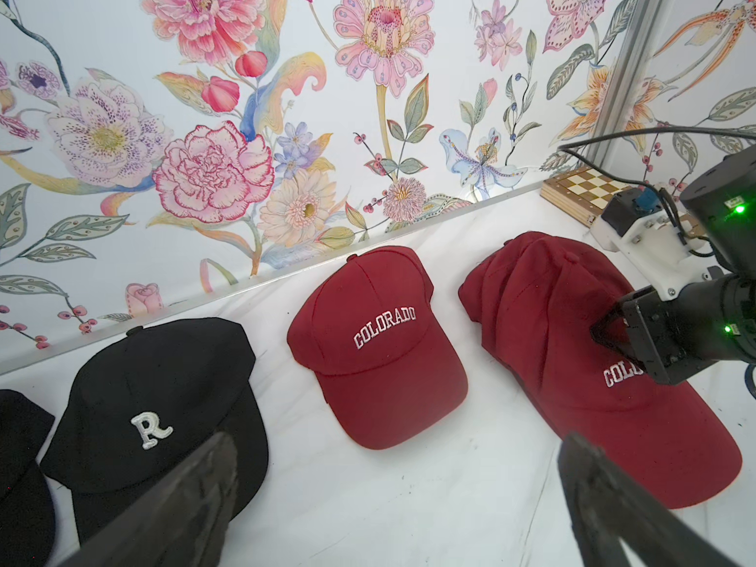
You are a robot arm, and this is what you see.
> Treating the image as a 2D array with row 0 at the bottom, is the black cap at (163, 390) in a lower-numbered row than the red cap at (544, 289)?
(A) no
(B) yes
(B) yes
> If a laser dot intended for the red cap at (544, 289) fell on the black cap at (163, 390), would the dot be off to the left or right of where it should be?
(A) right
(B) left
(B) left
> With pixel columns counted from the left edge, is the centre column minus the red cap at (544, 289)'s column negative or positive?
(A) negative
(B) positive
(A) negative
